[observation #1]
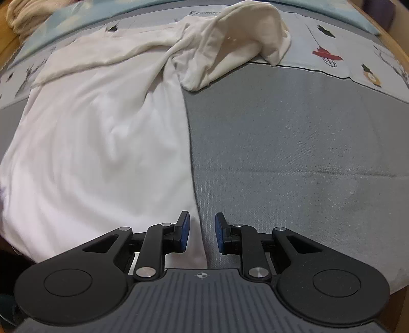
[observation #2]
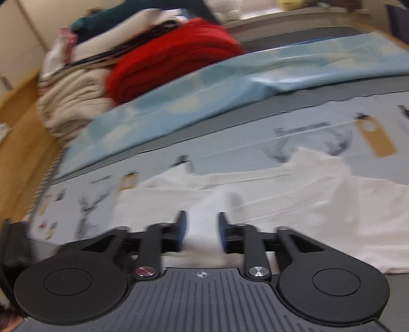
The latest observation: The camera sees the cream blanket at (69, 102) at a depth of 78 centimeters.
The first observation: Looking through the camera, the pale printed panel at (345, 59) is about 29 centimeters away.
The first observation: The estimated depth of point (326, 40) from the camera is 32 centimeters.
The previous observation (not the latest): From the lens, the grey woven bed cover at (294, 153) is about 22 centimeters away.
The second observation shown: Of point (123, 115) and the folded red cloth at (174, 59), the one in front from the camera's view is the folded red cloth at (174, 59).
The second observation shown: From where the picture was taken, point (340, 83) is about 39 centimeters away.
